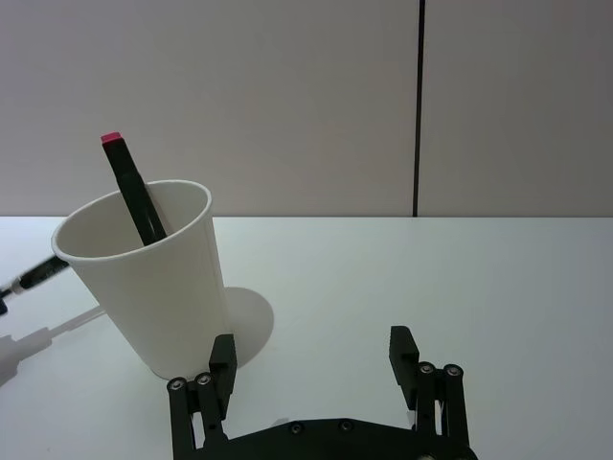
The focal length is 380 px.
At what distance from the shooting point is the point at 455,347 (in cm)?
27.6

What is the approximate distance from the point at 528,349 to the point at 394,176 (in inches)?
7.48

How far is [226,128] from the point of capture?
0.382m

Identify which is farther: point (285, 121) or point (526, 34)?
point (285, 121)

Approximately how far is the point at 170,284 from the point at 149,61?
9.72 inches

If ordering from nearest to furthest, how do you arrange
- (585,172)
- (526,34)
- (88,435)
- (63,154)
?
1. (88,435)
2. (526,34)
3. (585,172)
4. (63,154)

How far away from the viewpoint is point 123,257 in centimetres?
19.6

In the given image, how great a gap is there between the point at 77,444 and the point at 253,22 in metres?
0.343

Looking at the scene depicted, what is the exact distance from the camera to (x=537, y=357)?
10.44 inches

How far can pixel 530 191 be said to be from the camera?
35.9 cm

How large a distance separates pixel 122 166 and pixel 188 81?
6.64 inches

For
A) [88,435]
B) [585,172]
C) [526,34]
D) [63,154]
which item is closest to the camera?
[88,435]

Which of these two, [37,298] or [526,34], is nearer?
[526,34]

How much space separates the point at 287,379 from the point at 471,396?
0.125 metres

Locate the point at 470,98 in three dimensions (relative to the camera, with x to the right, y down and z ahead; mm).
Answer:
(144, -114, 323)

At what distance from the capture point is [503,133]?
0.334 m

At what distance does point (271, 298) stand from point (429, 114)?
8.52 inches

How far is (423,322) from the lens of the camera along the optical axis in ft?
0.971

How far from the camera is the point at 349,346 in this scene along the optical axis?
0.285m

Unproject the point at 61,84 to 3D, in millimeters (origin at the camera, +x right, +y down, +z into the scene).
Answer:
(-251, -151, 387)

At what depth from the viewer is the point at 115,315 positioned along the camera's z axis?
0.228 metres

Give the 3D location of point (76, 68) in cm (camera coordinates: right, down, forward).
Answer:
(-22.9, -16.2, 37.4)

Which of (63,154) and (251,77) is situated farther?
(63,154)
